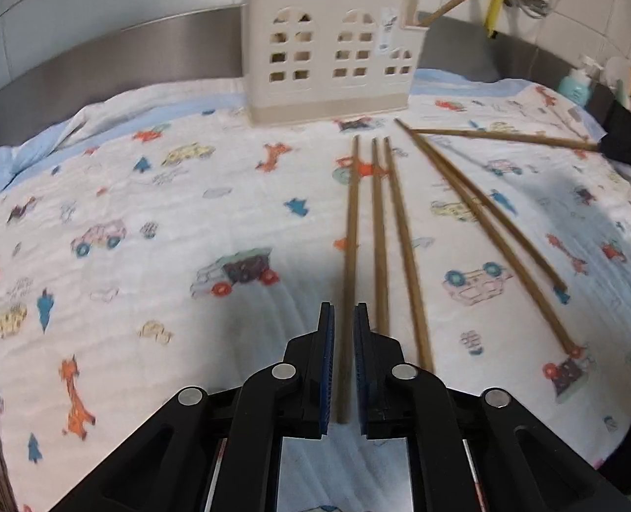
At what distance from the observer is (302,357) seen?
9.1cm

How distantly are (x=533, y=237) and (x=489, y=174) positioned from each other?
8.2 centimetres

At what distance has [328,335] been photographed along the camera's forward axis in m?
0.103

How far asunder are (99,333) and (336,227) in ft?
0.559

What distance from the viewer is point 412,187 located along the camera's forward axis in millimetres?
232

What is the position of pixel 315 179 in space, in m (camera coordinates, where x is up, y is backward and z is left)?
(0.060, -0.232, 0.000)

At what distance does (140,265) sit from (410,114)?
317 millimetres

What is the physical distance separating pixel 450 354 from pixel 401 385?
0.318 ft

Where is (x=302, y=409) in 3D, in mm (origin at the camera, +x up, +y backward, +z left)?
(-39, -70, 4)

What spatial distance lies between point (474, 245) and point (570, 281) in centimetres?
9.5

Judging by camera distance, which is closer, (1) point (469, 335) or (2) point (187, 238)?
(1) point (469, 335)

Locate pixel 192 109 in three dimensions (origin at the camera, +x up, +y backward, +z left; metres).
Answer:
(0.164, -0.298, 0.145)

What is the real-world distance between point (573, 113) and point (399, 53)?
16.24 inches

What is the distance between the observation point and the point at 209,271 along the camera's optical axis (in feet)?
0.578

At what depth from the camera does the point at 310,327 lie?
15.9cm

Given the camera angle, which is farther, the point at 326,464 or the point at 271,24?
the point at 271,24

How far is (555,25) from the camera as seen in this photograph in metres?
0.355

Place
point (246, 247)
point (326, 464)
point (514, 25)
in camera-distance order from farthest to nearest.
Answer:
point (514, 25)
point (246, 247)
point (326, 464)

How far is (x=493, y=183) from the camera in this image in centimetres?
24.3

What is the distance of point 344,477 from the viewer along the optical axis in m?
0.112

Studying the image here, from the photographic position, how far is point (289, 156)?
250 mm

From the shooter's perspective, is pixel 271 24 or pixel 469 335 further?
pixel 271 24

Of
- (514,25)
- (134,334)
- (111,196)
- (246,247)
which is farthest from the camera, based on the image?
(514,25)
